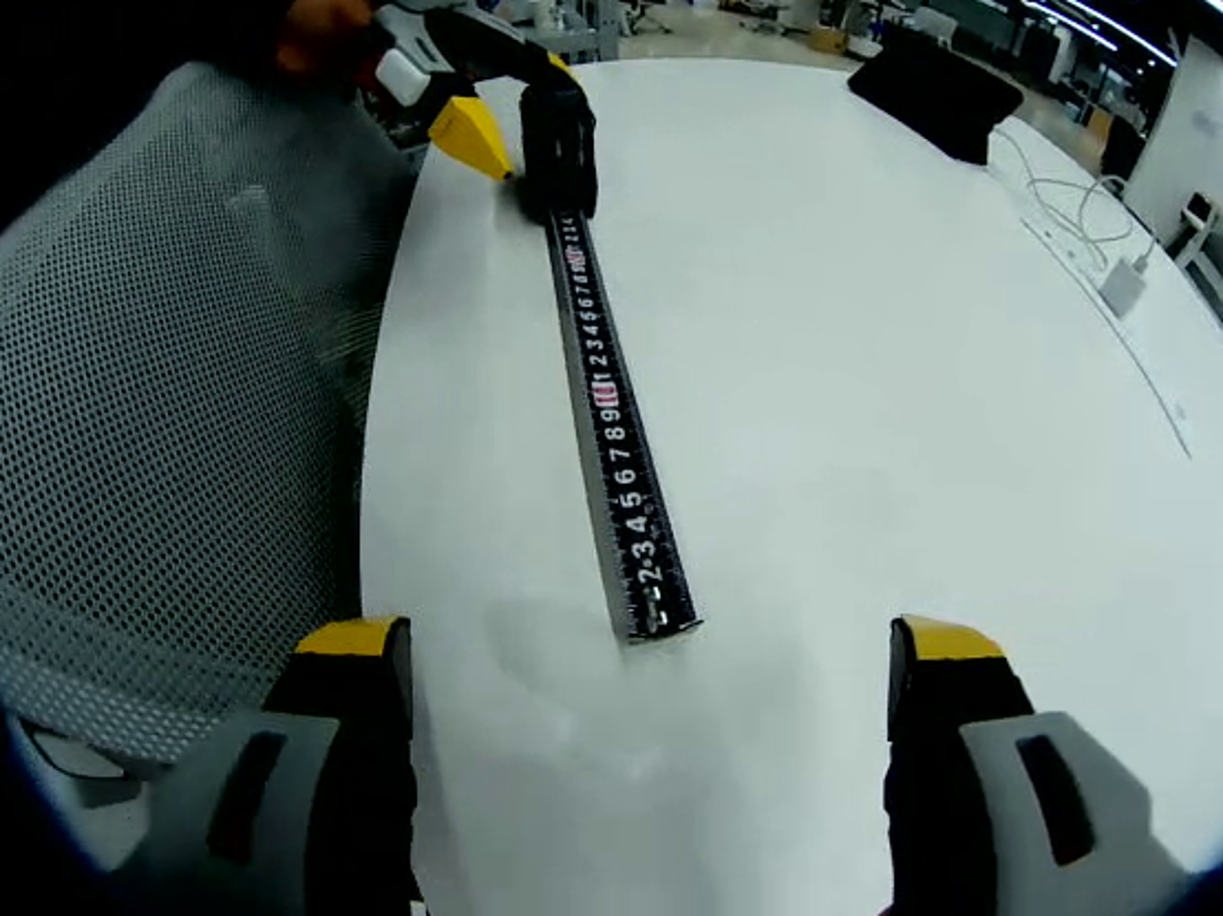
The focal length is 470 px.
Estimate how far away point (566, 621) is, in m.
0.162
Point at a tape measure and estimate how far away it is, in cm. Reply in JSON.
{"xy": [634, 541], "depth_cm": 16.5}
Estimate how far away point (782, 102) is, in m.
0.449
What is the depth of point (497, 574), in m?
0.171
